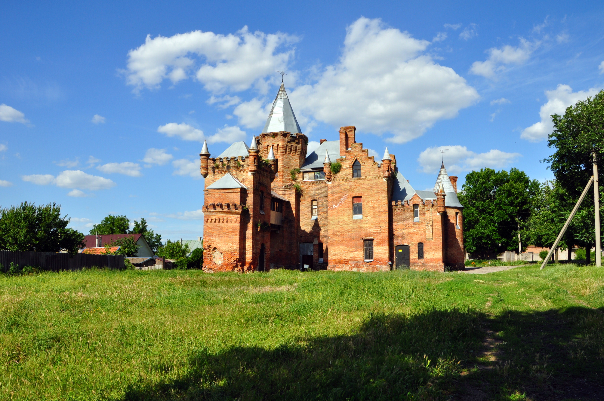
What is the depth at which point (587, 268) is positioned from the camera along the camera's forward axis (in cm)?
2231

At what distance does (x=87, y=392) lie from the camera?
17.5 ft

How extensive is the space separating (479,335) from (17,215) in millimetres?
31485

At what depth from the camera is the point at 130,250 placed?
54469mm

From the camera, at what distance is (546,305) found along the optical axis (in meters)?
12.6

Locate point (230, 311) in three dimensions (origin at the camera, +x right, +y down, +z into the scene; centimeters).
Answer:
(-187, 292, 1038)

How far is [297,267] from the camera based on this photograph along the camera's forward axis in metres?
35.7

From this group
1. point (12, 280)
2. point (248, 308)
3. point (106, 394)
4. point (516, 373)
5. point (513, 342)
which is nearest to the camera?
point (106, 394)

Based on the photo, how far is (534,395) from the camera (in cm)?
570

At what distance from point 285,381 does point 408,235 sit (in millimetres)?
30953

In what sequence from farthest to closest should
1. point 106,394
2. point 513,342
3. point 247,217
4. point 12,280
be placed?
1. point 247,217
2. point 12,280
3. point 513,342
4. point 106,394

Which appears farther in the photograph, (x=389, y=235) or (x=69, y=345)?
(x=389, y=235)

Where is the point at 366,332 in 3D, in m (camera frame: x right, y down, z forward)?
(1.35, 2.75, 8.27)

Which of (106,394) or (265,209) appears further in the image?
(265,209)

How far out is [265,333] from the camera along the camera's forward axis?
8.34 metres

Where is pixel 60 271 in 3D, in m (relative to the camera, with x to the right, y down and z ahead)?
(-13.30, 3.94, 21.86)

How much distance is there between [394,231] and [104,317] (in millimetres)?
28853

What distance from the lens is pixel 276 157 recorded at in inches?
1485

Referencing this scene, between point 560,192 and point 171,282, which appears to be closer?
point 171,282

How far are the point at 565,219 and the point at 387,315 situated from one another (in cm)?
2795

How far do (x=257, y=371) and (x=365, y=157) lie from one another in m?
29.7

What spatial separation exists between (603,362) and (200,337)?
23.9 feet

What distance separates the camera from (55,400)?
5105 millimetres
